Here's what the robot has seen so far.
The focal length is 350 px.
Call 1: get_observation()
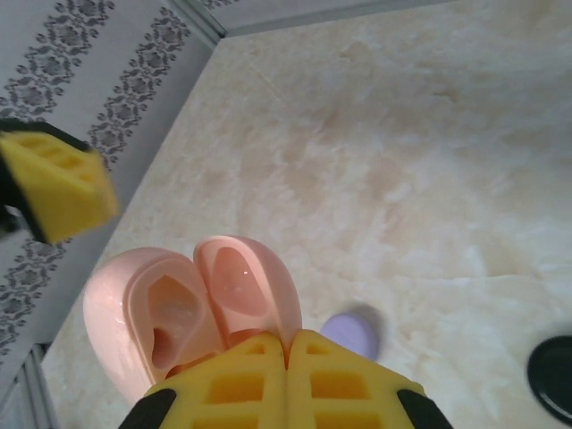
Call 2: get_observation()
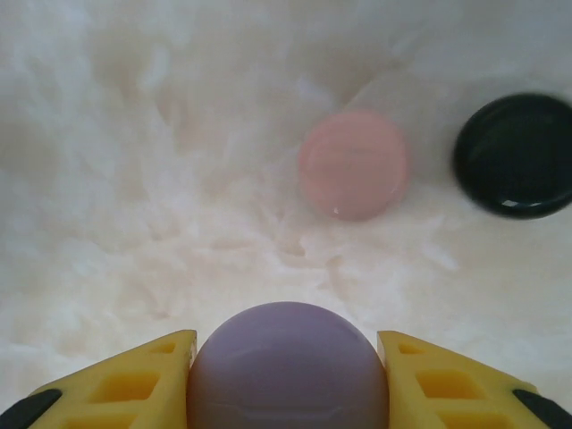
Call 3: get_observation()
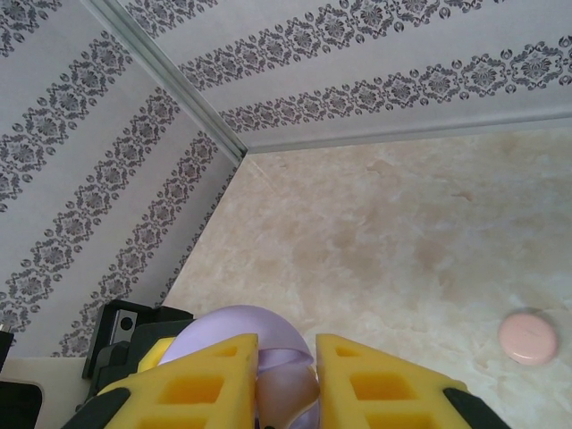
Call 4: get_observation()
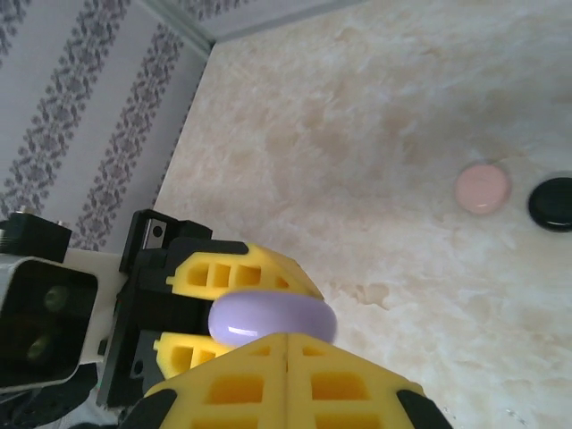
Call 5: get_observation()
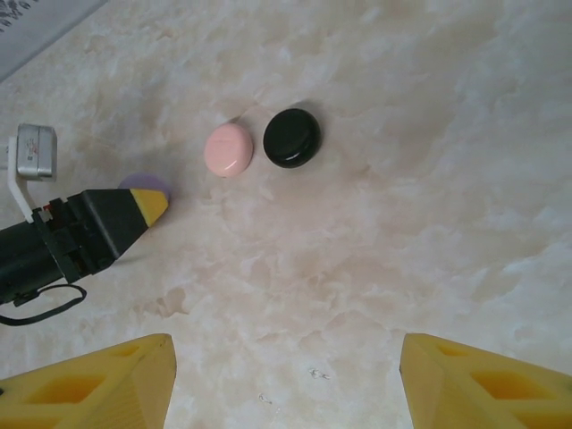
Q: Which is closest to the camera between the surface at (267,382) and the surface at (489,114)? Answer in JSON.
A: {"result": "surface at (489,114)"}
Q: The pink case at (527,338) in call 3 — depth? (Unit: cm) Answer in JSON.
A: {"result_cm": 33.7}
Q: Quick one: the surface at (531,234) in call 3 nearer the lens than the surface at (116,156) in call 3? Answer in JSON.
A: {"result": true}
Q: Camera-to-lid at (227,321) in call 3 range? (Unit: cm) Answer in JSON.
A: {"result_cm": 10.2}
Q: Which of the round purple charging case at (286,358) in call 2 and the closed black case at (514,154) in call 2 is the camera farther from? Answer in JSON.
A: {"result": "closed black case"}
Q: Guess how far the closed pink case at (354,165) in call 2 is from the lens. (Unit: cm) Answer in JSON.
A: {"result_cm": 14.8}
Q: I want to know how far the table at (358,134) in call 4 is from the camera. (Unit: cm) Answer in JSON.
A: {"result_cm": 47.2}
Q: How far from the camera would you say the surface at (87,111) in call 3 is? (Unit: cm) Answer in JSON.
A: {"result_cm": 64.7}
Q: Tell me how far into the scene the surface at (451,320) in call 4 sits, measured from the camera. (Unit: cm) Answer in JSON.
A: {"result_cm": 33.8}
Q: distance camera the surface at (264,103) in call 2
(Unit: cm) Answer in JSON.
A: {"result_cm": 17.6}
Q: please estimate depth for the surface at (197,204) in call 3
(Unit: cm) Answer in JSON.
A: {"result_cm": 84.2}
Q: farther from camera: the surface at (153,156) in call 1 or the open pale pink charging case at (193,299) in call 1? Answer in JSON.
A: {"result": "surface at (153,156) in call 1"}
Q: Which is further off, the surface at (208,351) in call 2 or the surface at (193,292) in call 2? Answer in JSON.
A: {"result": "surface at (193,292) in call 2"}
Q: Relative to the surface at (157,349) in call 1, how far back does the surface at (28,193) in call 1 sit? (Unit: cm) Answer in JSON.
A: {"result_cm": 6.1}
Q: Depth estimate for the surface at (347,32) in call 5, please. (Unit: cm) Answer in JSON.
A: {"result_cm": 29.0}
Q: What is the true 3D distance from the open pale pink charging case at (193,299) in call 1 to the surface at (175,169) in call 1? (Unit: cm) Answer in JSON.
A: {"result_cm": 54.2}
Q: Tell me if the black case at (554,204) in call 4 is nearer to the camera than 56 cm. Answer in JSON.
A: {"result": true}
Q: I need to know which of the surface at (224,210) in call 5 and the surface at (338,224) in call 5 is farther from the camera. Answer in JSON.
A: {"result": "surface at (224,210) in call 5"}
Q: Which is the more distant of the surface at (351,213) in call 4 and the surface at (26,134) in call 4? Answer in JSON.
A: {"result": "surface at (26,134) in call 4"}
